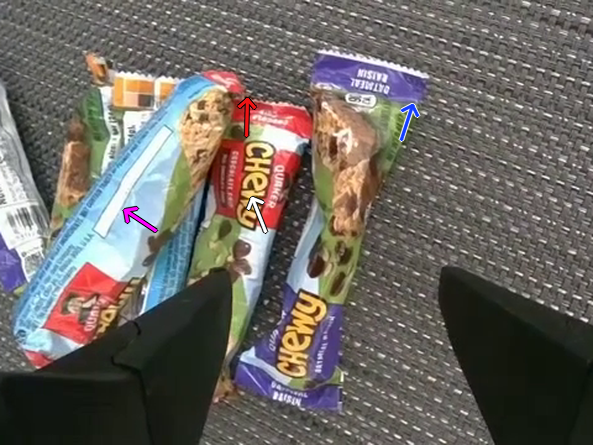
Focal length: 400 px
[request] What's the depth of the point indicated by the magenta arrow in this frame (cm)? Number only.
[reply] 14.1
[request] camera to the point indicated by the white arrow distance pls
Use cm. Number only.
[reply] 15.3
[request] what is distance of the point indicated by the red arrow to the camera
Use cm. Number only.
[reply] 15.8
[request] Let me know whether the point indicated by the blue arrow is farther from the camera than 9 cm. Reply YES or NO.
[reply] YES.
